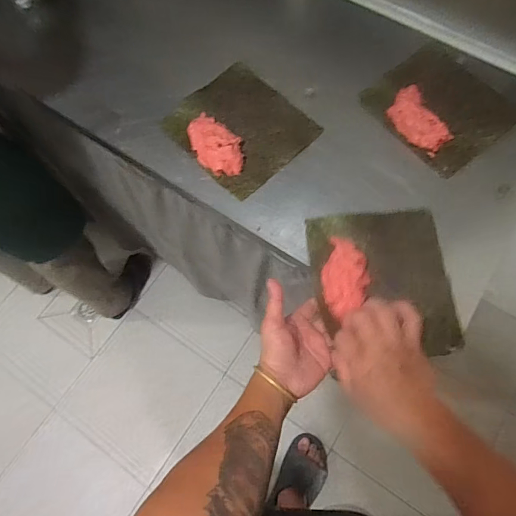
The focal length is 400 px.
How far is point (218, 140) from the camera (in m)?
0.58
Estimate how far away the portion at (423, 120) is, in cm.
61.2
